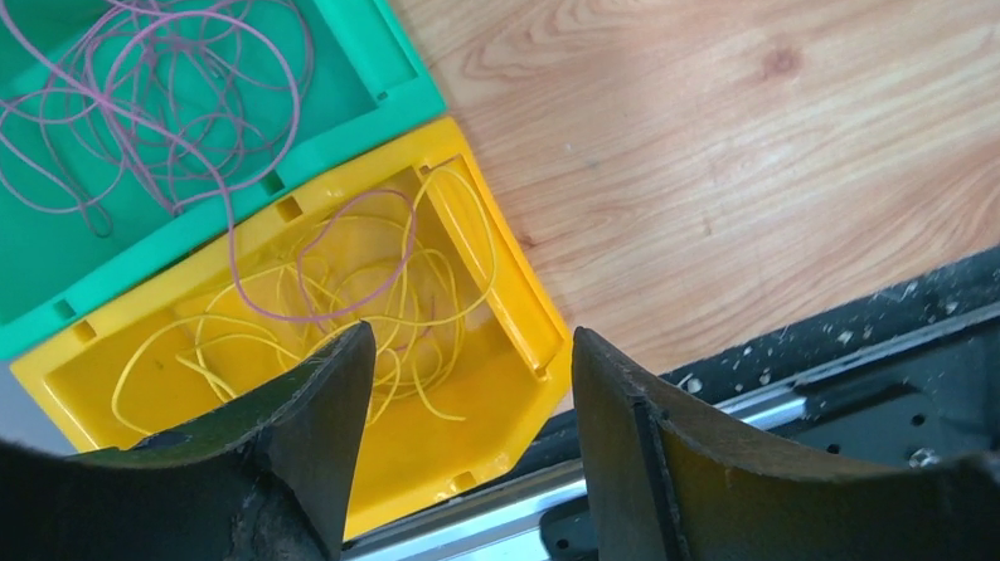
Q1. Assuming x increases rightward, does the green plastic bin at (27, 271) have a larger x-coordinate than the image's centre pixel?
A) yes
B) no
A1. B

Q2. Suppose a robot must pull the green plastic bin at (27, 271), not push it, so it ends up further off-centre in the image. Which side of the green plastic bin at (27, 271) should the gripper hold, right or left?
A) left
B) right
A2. A

